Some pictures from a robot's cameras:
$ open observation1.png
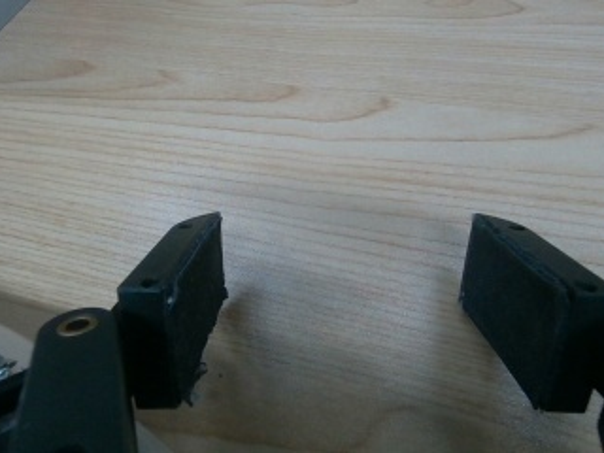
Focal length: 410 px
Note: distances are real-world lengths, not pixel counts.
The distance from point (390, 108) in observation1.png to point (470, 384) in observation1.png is 90 mm.
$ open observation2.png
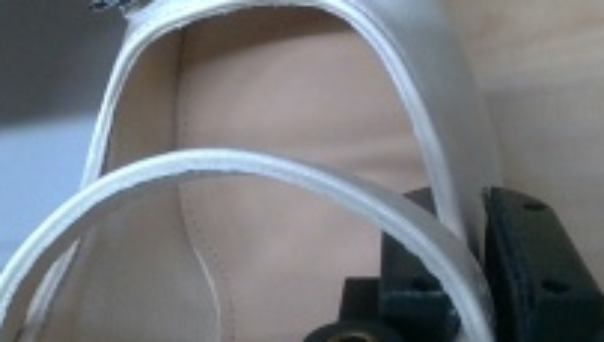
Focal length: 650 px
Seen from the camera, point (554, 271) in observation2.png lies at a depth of 78 mm.
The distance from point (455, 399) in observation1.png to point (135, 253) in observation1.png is 93 mm.
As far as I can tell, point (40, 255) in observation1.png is 120 mm from the camera.
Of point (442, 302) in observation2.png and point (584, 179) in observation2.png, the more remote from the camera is point (584, 179) in observation2.png.
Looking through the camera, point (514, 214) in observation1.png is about 118 mm away.
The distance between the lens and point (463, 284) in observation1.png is 104 mm.
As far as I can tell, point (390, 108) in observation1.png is 141 mm from the camera.
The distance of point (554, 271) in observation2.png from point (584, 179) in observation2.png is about 116 mm.
